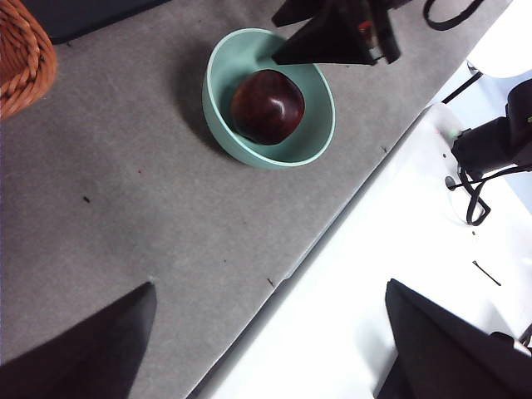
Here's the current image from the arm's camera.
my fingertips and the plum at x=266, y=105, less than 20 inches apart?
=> Yes
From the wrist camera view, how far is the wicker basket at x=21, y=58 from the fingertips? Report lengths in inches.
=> 8.1 inches from the fingertips.
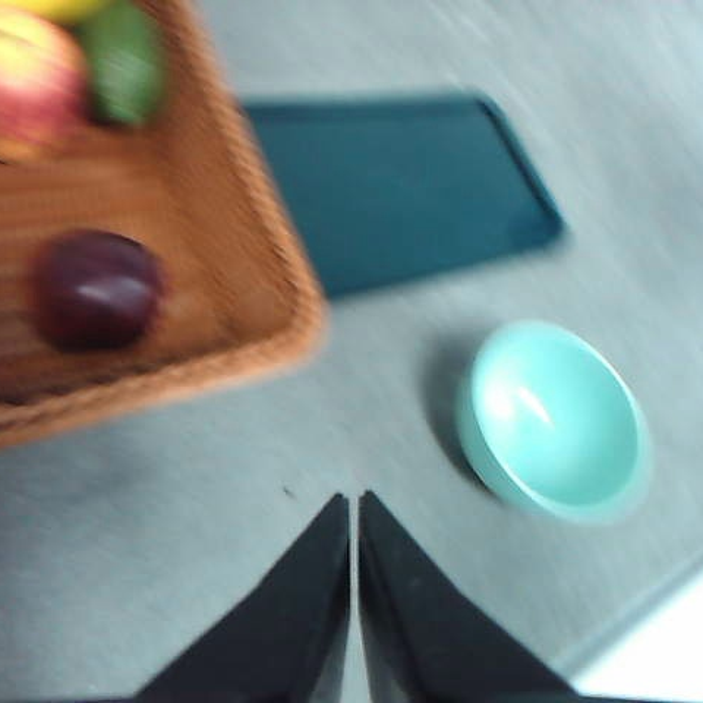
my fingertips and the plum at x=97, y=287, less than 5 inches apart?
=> No
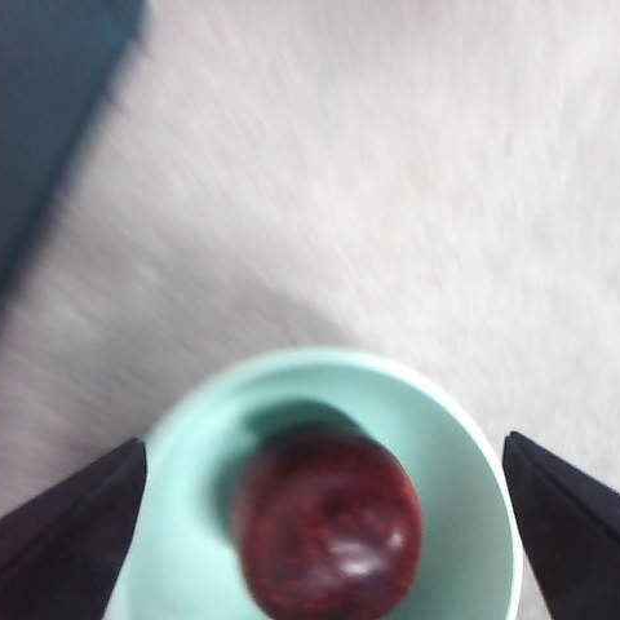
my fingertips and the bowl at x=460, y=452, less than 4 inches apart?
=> Yes
